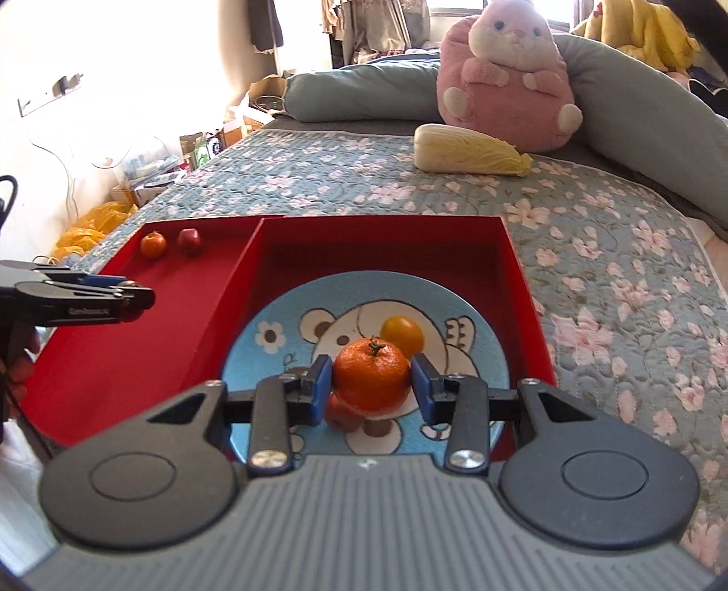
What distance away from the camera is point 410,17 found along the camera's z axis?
69.85 inches

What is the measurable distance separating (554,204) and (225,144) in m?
1.63

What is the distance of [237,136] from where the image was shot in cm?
160.3

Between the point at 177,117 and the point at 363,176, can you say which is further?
the point at 177,117

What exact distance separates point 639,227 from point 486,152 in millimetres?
269

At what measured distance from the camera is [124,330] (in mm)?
298

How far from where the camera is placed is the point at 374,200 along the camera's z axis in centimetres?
46.9

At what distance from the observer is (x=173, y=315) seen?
31.5 cm

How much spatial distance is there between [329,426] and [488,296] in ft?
0.59

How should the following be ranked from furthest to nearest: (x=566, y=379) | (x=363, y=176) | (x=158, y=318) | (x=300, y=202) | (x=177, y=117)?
(x=177, y=117), (x=363, y=176), (x=300, y=202), (x=158, y=318), (x=566, y=379)

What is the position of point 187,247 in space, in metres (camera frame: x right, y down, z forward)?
(-0.231, -0.041, 0.384)

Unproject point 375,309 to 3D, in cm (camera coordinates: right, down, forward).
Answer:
(0.5, 2.6, 29.2)

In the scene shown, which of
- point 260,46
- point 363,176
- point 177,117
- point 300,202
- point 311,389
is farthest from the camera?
point 260,46

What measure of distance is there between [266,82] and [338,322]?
2.18 m

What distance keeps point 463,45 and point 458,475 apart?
0.78 metres

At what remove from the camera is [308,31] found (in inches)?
83.24

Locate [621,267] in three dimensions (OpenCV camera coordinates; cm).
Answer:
(30.6, -1.6, 32.8)

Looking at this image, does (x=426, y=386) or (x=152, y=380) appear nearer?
(x=426, y=386)

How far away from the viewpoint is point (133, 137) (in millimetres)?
1002

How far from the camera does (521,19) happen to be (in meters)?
0.46

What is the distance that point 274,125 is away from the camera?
83.0 cm

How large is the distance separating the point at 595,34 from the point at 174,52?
2.12 metres

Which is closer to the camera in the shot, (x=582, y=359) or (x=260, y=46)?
(x=582, y=359)
